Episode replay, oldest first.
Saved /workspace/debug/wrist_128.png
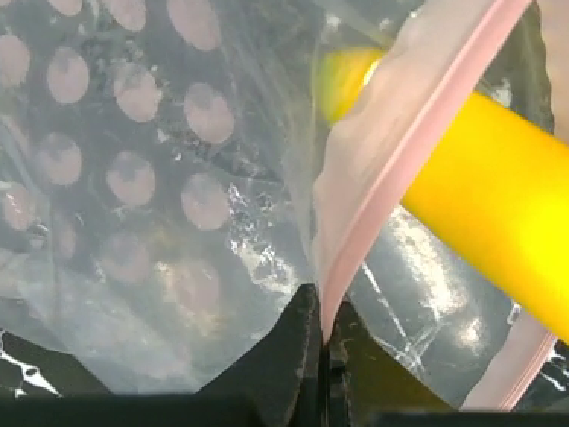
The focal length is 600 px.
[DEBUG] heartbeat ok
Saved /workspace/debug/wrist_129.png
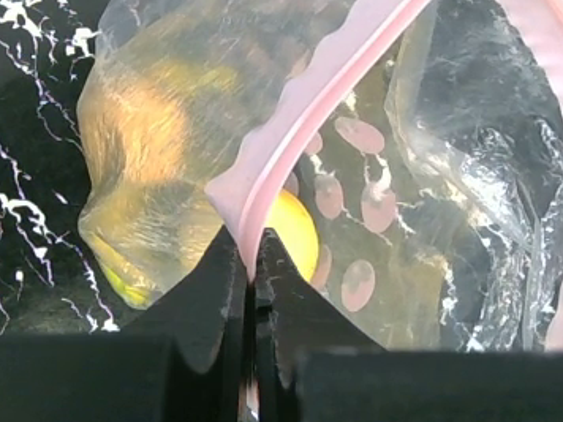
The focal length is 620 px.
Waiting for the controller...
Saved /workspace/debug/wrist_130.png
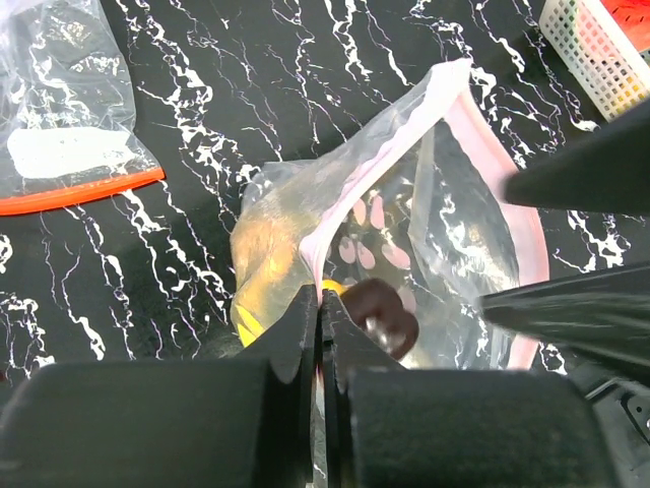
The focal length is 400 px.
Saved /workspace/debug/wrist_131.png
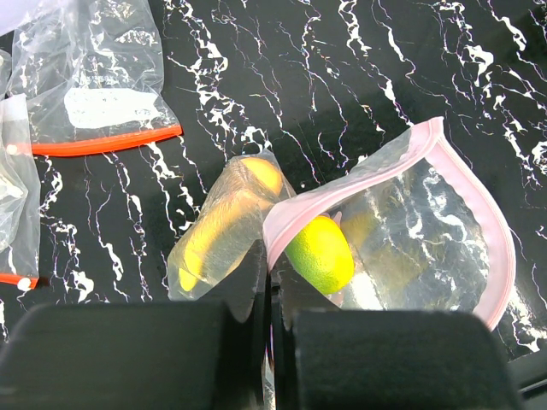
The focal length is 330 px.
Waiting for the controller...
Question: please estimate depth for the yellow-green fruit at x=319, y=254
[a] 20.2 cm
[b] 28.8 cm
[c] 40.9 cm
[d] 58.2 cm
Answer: [a] 20.2 cm

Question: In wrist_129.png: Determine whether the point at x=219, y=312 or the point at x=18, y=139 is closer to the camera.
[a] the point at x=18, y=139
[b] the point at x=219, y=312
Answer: [b] the point at x=219, y=312

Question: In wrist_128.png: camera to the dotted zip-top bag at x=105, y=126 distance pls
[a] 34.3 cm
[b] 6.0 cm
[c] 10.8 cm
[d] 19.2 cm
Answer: [a] 34.3 cm

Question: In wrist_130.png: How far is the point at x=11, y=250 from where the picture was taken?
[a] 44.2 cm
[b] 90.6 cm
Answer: [a] 44.2 cm

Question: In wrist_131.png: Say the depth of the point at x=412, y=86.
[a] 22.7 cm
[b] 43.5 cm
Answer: [b] 43.5 cm

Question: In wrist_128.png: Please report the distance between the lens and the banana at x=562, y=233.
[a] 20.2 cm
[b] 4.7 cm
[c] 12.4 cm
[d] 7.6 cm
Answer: [c] 12.4 cm

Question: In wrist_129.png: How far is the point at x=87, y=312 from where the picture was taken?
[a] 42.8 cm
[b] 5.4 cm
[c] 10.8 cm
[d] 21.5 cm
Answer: [a] 42.8 cm

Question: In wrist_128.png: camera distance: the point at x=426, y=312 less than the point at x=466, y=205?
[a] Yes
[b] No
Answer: [b] No

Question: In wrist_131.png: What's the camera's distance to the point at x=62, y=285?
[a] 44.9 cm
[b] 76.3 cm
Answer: [a] 44.9 cm

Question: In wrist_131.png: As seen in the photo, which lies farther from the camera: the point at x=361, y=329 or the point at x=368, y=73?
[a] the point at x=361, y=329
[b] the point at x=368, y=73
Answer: [b] the point at x=368, y=73

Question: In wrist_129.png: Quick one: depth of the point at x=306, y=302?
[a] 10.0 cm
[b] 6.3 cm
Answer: [a] 10.0 cm

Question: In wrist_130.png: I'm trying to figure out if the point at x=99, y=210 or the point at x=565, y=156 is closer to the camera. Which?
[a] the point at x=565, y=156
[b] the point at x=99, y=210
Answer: [a] the point at x=565, y=156

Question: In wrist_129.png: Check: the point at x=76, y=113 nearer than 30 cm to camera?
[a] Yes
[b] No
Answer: [b] No

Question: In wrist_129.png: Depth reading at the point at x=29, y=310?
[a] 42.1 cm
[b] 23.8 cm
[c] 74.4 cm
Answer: [a] 42.1 cm

